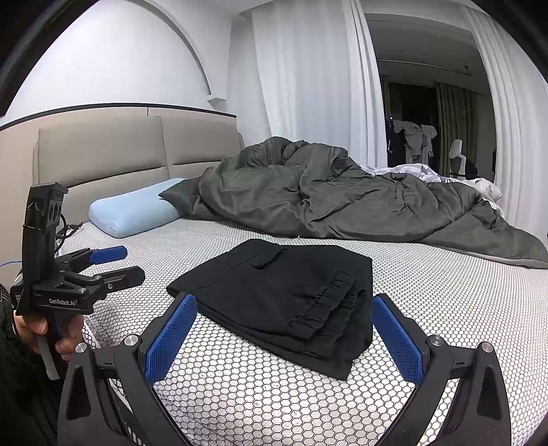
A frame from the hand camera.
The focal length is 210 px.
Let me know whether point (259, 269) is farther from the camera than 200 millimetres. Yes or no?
yes
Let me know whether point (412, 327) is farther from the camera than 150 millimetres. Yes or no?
no
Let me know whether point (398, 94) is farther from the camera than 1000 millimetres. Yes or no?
yes
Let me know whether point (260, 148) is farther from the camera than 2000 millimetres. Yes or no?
no
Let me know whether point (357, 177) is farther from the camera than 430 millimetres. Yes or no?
yes
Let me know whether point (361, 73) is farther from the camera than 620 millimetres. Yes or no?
yes
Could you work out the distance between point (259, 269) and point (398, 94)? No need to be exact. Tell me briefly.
4483 millimetres or so.
